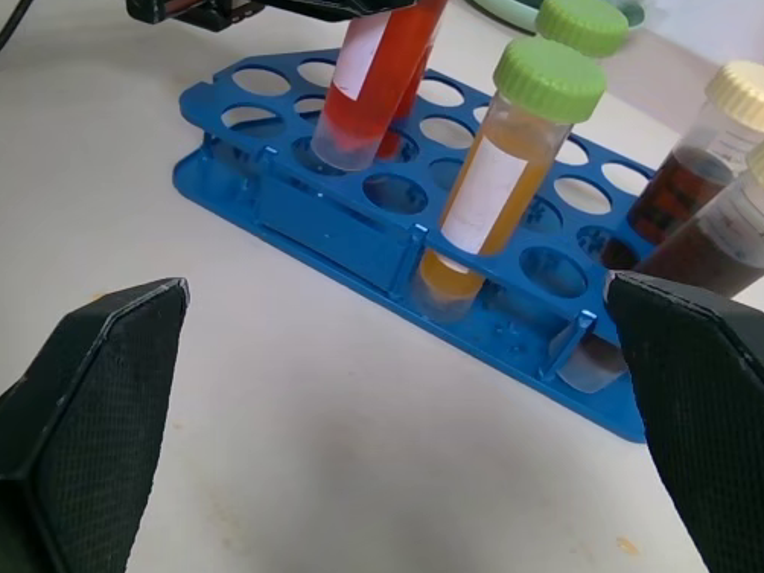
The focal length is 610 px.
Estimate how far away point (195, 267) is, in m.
0.26
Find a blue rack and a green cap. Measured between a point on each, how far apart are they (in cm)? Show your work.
Blue rack: at (364, 226), depth ≈ 24.0 cm
Green cap: at (542, 76), depth ≈ 17.8 cm
Difference across the image ≈ 6.5 cm
Depth difference = 24.0 − 17.8 = 6.2 cm
Distance = √(difference across the image² + depth difference²) = √(6.5² + 6.2²) = 9.0 cm
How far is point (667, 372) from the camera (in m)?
0.08
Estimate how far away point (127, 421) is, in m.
0.07
